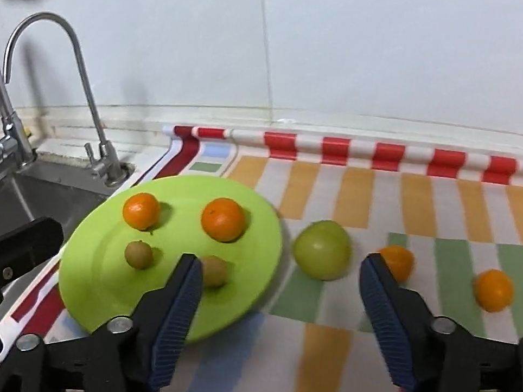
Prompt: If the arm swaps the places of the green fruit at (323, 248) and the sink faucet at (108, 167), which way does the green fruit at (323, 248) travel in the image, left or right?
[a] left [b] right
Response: a

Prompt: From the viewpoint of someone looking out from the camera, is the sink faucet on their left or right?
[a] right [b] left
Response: b

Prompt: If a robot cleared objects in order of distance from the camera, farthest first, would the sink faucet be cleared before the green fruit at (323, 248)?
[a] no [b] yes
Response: b

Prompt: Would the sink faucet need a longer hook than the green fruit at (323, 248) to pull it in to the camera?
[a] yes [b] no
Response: a

